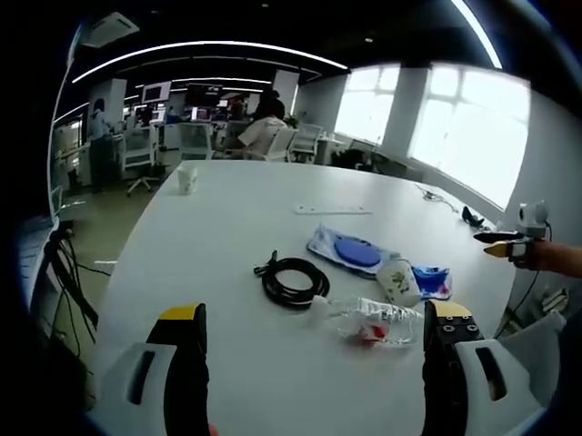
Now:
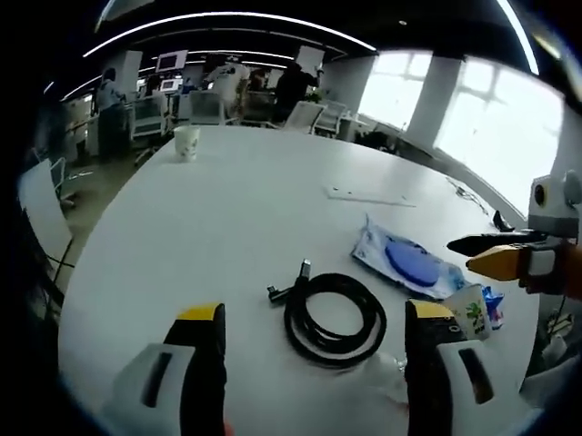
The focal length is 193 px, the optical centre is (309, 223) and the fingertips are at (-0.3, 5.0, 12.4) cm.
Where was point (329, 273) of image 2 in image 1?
[290, 258]
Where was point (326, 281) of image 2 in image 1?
[288, 262]
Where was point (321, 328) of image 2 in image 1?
[284, 285]
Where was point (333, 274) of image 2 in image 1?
[292, 258]
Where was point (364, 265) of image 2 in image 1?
[315, 253]
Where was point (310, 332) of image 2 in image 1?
[278, 288]
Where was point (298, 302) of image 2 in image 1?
[270, 273]
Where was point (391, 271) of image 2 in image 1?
[335, 256]
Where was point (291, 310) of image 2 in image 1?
[266, 277]
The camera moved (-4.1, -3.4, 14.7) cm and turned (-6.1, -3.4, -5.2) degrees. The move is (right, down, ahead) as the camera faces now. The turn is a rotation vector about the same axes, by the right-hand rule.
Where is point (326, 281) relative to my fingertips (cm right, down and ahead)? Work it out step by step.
Same point in image 1: (288, 262)
Lens distortion: small
With the camera's turn undone = (288, 262) rotated by (6.1, 3.4, 5.2) degrees = (297, 239)
Disparity in y = 239 - 281 = -42 px
Pixels from centre = 239 - 223 = 16 px
Depth = (focal length · move down - pixels from centre · move ahead) / disparity = (193 · (-3.4) - 16 · 14.7) / (-42) = (-656.2 - 235.2) / (-42) = -891.4 / (-42) = 21.2 cm
Right of the camera ≈ 2.0 cm
Down from the camera ≈ 6.6 cm
From the fingertips = (right, down, depth) - fingertips = (2.0, 6.6, 21.2) - (-0.3, 5.0, 12.4) = (2.3, 1.6, 8.8) cm
Would closing now pinch that exact spot? no
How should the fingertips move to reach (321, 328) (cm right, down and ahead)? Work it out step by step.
Same point in image 1: (284, 285)
Lens distortion: too large to triangulate
Depth ≈ 16.1 cm
Right of the camera ≈ 1.1 cm
Down from the camera ≈ 9.8 cm
From the fingertips = (right, down, depth) - fingertips = (1.1, 9.8, 16.1) - (-0.3, 5.0, 12.4) = (1.4, 4.8, 3.7) cm
Would closing now pinch that exact spot? no
